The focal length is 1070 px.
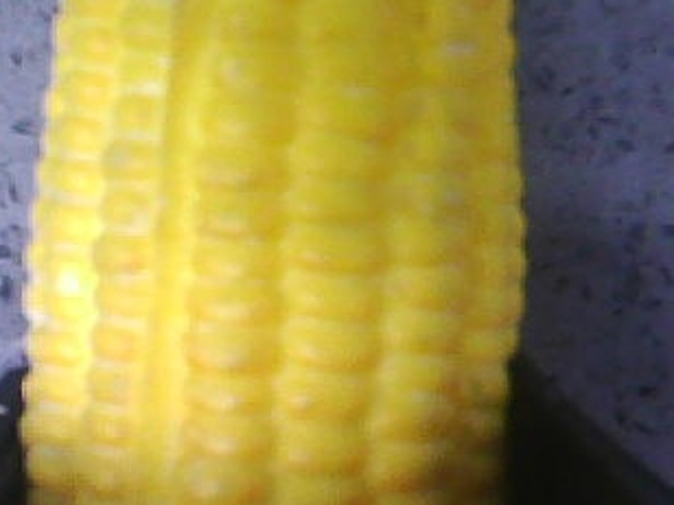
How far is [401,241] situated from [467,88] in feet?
0.053

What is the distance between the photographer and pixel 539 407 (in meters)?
0.101

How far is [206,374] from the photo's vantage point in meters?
0.092

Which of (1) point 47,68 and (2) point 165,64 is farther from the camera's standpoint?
(1) point 47,68

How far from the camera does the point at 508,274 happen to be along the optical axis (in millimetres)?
106

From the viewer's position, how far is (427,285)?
0.098 m

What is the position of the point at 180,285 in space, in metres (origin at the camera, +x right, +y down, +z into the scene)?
(-0.014, 0.003, 0.093)

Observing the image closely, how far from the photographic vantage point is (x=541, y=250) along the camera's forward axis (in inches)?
5.82

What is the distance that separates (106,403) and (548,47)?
8.2 cm

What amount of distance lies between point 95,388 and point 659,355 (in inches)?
3.39

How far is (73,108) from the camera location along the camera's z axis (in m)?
0.098

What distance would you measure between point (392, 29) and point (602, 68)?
0.059m

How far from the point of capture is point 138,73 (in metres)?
0.095

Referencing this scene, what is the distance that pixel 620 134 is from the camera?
0.149m

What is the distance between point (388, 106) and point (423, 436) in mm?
29

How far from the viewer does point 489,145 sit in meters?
0.103

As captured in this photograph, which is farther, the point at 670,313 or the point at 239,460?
the point at 670,313

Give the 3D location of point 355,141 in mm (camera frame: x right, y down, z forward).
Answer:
(2, -10, 95)

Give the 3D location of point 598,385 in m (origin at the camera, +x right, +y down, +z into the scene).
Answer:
(0.035, 0.018, 0.151)
